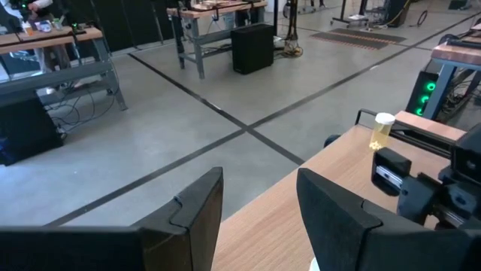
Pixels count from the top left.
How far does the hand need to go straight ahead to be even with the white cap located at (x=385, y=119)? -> ~10.7 in
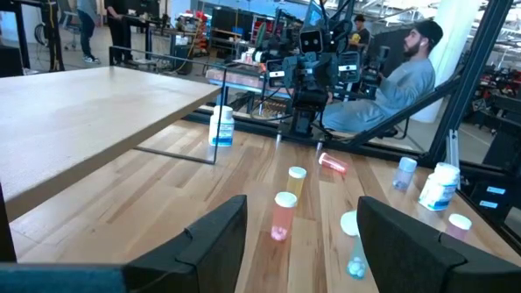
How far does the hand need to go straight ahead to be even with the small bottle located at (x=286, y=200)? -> ~8.4 in
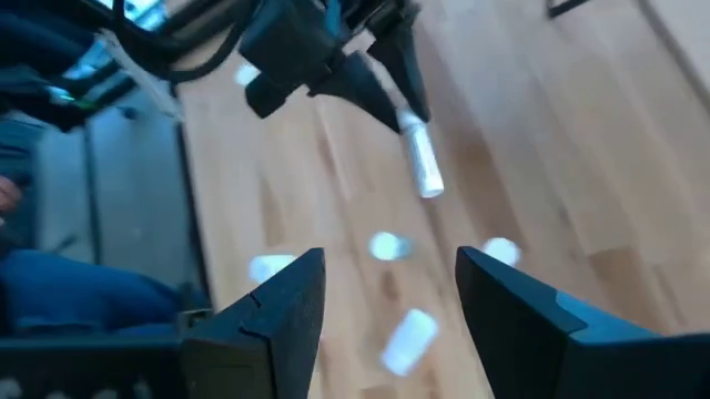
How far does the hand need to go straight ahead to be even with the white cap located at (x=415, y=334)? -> ~8.0 in
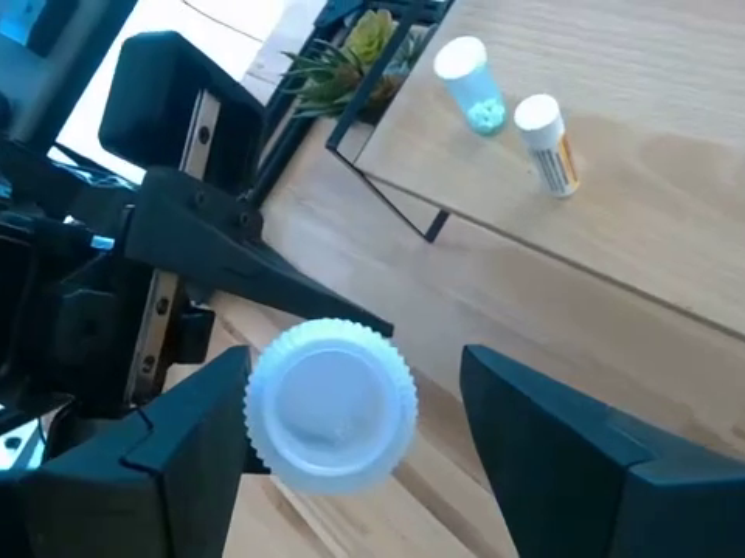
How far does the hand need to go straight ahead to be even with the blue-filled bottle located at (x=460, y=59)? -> ~7.7 in
